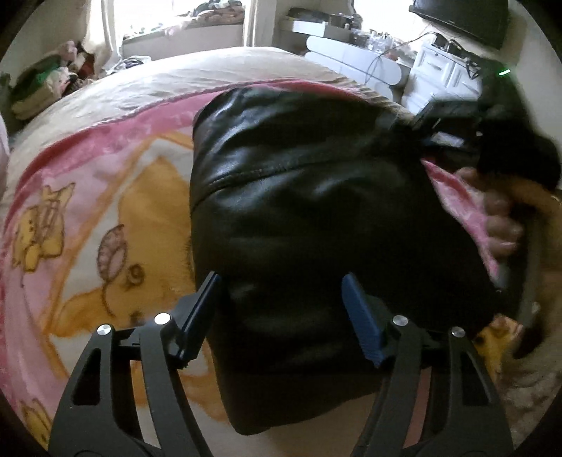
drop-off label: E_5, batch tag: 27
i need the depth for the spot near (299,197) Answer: approximately 13.8 centimetres
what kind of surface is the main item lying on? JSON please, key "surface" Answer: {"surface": "bed with a patterned cover"}
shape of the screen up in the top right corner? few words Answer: flat, roughly rectangular
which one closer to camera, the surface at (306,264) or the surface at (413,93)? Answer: the surface at (306,264)
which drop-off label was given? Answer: The drop-off label is E_5.
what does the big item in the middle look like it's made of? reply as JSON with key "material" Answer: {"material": "leather or faux leather"}
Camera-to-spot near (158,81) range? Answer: approximately 60.3 centimetres
